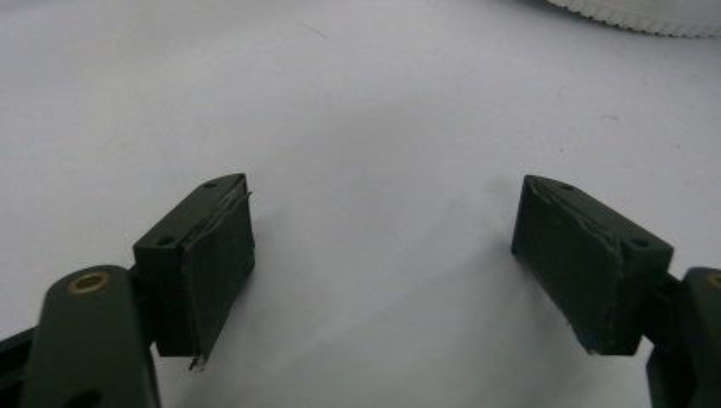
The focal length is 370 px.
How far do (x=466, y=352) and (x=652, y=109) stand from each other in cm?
11.5

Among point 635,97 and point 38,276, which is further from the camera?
point 635,97

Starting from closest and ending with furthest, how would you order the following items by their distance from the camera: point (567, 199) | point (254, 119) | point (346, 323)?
point (567, 199)
point (346, 323)
point (254, 119)

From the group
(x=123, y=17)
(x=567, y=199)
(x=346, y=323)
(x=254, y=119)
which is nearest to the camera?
(x=567, y=199)

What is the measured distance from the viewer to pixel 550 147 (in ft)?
0.40

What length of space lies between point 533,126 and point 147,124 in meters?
0.13

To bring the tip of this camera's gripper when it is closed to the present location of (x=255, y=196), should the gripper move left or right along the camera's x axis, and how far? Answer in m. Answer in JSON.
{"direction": "left", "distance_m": 0.042}

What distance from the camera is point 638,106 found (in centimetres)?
13.3

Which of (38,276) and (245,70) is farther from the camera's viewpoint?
(245,70)

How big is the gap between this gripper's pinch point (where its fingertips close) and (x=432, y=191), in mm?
16

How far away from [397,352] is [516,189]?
0.06 m

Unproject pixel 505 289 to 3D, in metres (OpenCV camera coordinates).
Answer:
(0.040, 0.023, 0.099)

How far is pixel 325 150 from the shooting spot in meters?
0.12

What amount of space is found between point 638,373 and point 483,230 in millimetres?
48

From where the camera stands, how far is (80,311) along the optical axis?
0.05m

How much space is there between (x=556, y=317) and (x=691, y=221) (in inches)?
2.23

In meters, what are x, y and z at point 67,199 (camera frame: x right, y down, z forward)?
(-0.087, -0.001, 0.109)

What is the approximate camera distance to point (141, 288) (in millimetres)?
63

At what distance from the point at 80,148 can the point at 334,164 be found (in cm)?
8.2

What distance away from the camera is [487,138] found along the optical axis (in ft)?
0.41

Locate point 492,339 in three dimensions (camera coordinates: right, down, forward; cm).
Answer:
(3.4, 3.4, 9.3)

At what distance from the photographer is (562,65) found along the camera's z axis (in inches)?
5.61

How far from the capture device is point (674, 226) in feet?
0.36

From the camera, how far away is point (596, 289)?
0.211 ft

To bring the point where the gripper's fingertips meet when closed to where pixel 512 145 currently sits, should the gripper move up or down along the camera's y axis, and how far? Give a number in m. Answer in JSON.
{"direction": "up", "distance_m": 0.026}

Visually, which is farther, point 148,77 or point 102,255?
point 148,77

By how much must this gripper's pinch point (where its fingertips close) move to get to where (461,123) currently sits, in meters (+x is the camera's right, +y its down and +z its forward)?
(0.025, -0.034, 0.014)
